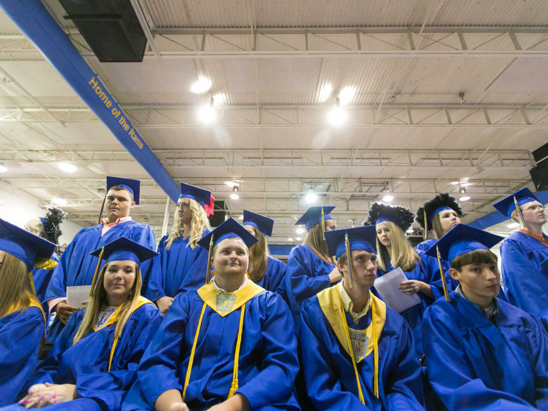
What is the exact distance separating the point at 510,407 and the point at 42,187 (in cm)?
1580

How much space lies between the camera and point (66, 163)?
8900 mm

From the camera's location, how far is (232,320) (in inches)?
64.2

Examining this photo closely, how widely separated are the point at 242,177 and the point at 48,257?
882 cm

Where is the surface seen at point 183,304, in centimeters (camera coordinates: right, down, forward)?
(-61, 66, 174)

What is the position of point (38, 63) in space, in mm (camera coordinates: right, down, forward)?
(-5305, -3191, 5793)

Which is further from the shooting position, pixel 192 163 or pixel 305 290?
pixel 192 163

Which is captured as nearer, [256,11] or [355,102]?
[256,11]

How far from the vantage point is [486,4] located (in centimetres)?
493

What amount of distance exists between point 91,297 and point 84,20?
13.9ft

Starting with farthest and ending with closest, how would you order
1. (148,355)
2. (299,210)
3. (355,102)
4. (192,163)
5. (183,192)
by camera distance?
1. (299,210)
2. (192,163)
3. (355,102)
4. (183,192)
5. (148,355)

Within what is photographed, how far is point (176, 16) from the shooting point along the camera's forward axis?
16.7ft

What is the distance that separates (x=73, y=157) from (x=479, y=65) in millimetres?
12560

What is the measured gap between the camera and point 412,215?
2847mm

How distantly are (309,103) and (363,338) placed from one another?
6699 mm

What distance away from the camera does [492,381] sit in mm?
1450

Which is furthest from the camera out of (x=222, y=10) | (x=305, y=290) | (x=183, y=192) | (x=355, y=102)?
(x=355, y=102)

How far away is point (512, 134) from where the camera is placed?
27.5 feet

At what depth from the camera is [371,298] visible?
1.76m

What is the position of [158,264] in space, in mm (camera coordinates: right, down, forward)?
(-1084, 554, 2423)

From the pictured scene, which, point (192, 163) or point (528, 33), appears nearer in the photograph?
point (528, 33)

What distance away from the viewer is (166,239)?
278 cm

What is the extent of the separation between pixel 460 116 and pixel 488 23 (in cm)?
293
